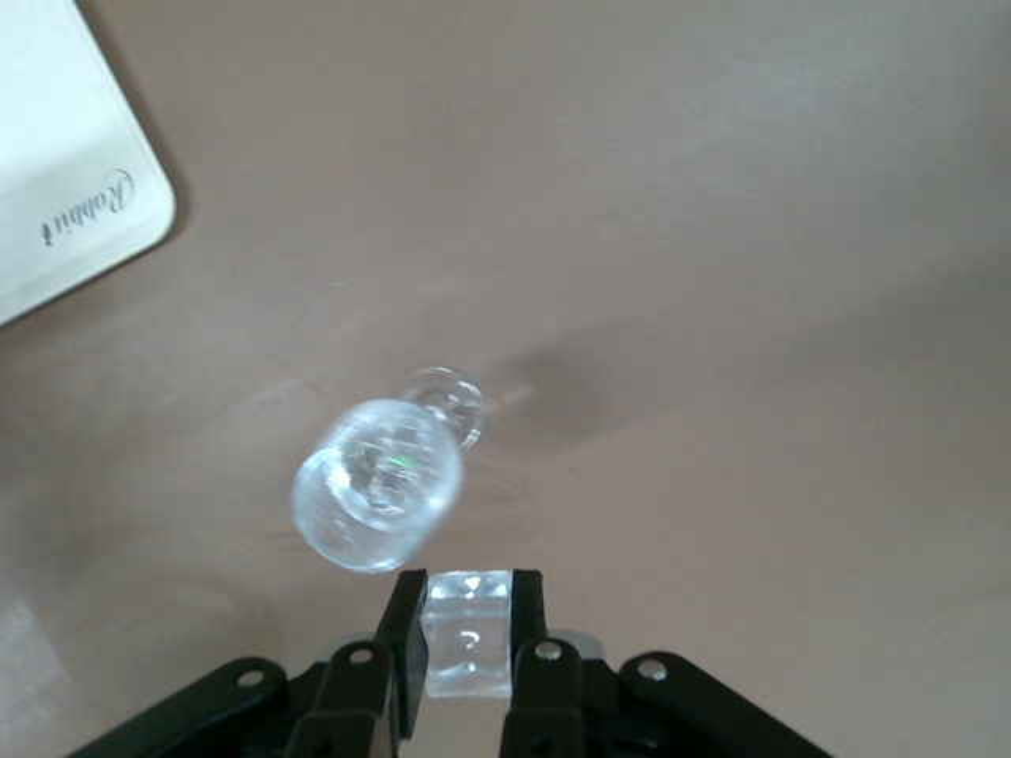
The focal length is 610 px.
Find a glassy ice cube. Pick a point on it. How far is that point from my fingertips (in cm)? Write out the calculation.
Where the fingertips would meet: at (468, 604), depth: about 16.4 cm
Glassy ice cube: at (468, 604), depth: about 14.3 cm
Forward = object depth - fingertip depth = 14.3 - 16.4 = -2.1 cm
Right of the fingertips: about 0.1 cm
Down from the fingertips: about -0.8 cm
Distance = sqrt(forward^2 + right^2 + down^2) = sqrt((-2.1)^2 + 0.1^2 + (-0.8)^2) = 2.2 cm
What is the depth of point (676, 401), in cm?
45.8
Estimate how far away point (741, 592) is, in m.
0.482
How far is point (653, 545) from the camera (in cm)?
48.0
